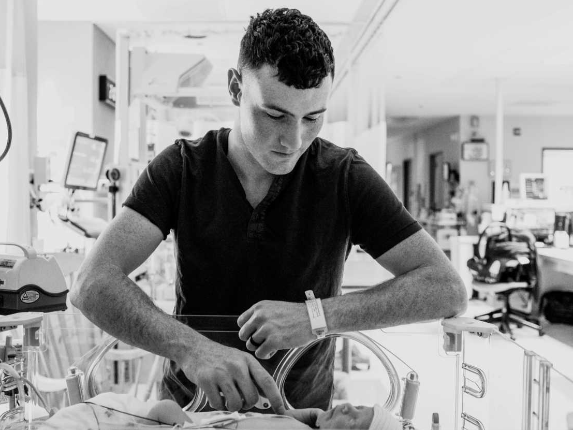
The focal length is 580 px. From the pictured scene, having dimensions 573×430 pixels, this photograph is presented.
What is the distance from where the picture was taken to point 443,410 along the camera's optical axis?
1.19 m

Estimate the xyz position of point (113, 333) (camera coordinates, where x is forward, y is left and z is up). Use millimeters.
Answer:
(1148, 344, -235)

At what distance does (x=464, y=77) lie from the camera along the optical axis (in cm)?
773

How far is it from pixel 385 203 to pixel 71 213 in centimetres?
248

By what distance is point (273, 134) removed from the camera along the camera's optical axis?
1.19 metres

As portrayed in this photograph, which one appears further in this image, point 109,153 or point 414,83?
point 414,83

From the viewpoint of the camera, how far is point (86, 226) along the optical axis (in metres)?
3.26

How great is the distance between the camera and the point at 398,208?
1331mm

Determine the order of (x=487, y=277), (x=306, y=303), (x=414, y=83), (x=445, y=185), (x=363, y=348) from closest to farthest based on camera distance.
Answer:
(x=306, y=303) → (x=363, y=348) → (x=487, y=277) → (x=414, y=83) → (x=445, y=185)

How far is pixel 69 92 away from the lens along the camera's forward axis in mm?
5026

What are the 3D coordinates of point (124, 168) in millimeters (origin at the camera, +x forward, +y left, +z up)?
(3467, 972, 278)

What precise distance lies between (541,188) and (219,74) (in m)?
4.89

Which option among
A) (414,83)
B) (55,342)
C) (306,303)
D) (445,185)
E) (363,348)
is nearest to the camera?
(306,303)

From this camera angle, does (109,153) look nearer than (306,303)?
No

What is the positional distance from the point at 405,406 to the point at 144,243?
0.65 meters

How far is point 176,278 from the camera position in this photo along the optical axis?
1.43 metres

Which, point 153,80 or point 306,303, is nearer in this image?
point 306,303

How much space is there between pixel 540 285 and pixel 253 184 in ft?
18.1

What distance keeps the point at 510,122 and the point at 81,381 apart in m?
11.6

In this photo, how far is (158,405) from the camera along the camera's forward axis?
37.2 inches

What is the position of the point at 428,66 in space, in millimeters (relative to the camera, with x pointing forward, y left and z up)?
(6958, -1684, 1764)

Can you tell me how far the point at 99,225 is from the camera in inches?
132

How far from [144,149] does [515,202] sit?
4942mm
